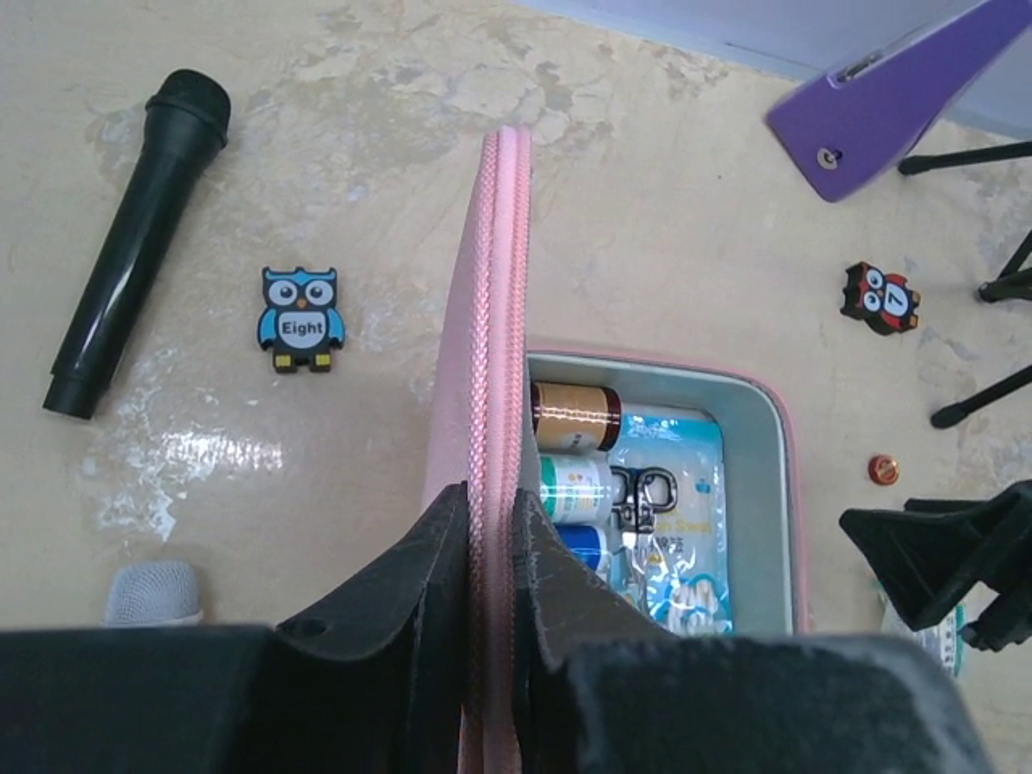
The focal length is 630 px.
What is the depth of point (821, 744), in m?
0.03
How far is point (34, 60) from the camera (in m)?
0.42
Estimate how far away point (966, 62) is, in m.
0.46
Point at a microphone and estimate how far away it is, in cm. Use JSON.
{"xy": [187, 112], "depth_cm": 39.6}
